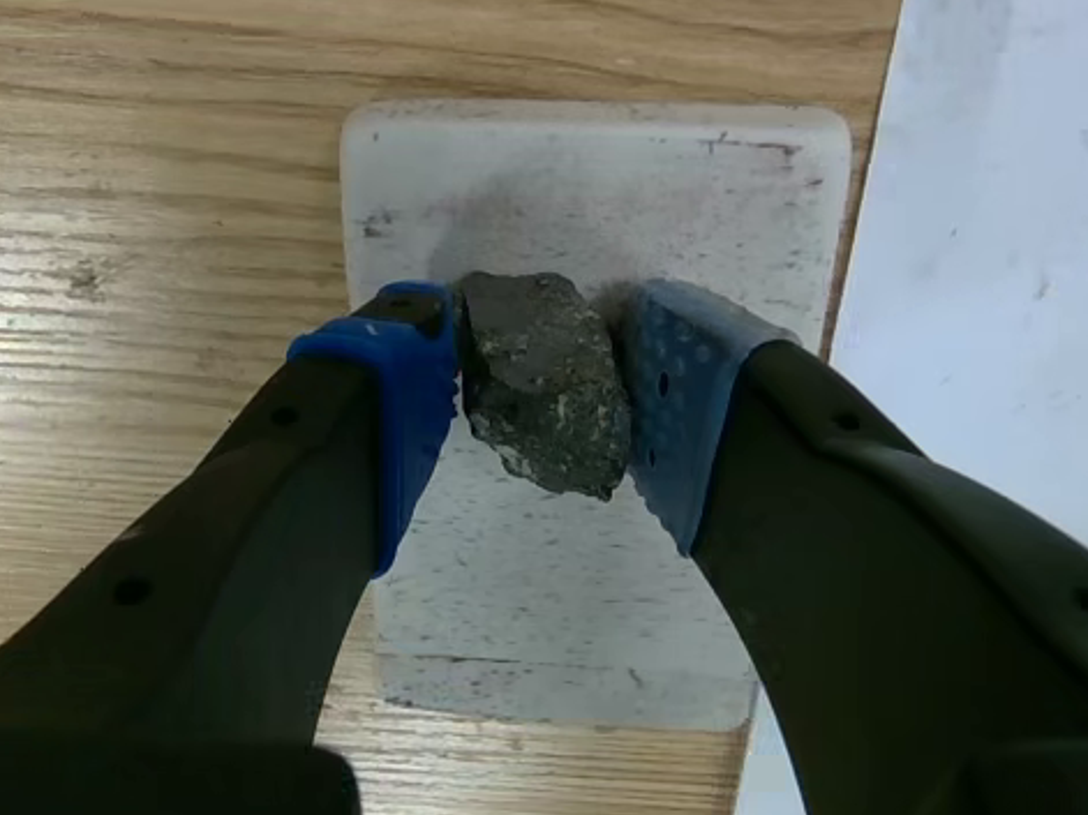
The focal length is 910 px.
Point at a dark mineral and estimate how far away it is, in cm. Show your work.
Location: (541, 386)
Edge pixels: (466, 393), (620, 379)
Size in pixels = √((620 - 466)² + (393 - 379)²) = 155 px
Physical size ≈ 2.1 cm
Distance = focal length × physical size / size in pixels = 910 × 2.1 / 155 = 12.3 cm
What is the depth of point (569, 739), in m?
0.169
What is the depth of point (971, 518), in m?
0.082
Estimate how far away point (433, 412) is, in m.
0.125
